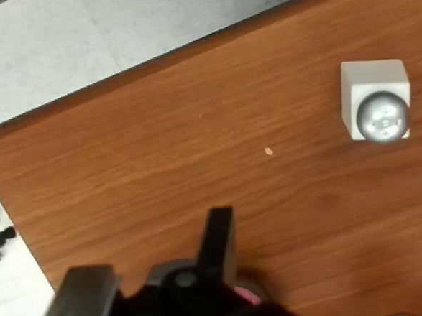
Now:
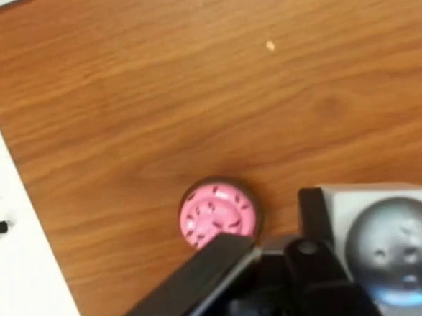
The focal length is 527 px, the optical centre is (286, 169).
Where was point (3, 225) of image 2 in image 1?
[11, 230]
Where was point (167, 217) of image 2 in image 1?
hidden
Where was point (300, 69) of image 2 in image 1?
[298, 170]
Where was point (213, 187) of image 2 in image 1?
hidden
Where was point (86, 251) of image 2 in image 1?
out of view
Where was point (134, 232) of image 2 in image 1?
out of view
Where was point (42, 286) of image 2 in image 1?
hidden
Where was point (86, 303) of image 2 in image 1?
out of view
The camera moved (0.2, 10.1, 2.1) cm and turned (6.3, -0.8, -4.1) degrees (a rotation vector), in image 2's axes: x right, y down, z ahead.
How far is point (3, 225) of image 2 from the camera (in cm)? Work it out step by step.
Same point in image 1: (11, 230)
Lens distortion: small
Without the rotation = (11, 230) rotated by (-6.3, 0.8, 4.1) degrees = (10, 269)
Shift in y = 269 - 225 = 44 px
Pixels from centre = 269 - 169 = 100 px
Depth = (focal length * move down - pixels from centre * move ahead) / shift = (527 * 10.1 - 100 * 2.1) / 44 = (5322.7 - 210) / 44 = 5112.7 / 44 = 116.2 cm
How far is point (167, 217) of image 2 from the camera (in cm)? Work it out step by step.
Same point in image 1: hidden, so can't triangulate
Depth by eye: about 34.8 cm
